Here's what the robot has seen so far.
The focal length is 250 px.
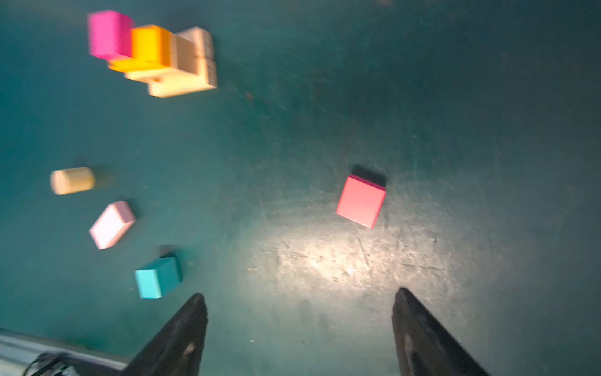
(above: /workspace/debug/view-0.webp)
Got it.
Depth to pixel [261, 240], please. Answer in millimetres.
252 mm

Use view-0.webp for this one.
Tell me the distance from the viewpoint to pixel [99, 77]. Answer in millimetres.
297 mm

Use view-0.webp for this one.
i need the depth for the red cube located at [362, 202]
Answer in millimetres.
199 mm

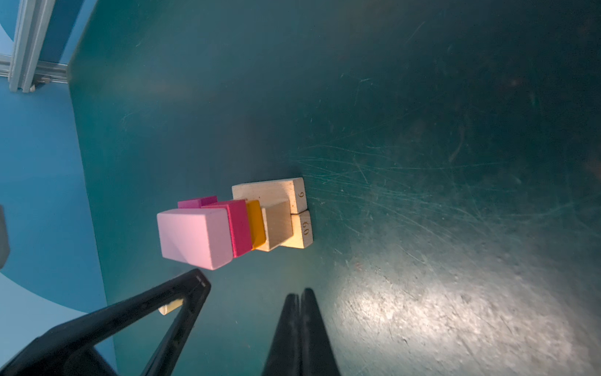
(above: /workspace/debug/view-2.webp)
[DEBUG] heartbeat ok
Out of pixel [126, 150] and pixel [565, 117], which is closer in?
pixel [565, 117]

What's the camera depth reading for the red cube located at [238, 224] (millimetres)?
153 mm

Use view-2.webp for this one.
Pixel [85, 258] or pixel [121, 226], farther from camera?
pixel [85, 258]

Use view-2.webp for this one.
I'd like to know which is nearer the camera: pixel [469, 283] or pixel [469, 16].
pixel [469, 16]

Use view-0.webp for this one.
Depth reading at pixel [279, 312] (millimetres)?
258 mm

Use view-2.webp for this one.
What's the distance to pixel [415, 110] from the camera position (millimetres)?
146 mm

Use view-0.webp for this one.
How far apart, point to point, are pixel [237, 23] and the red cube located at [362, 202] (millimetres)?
192 mm

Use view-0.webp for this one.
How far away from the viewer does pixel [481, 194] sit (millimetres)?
181 mm

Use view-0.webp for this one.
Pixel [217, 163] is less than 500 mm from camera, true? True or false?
true

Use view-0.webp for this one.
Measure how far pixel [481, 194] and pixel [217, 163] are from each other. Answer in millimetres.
231 mm

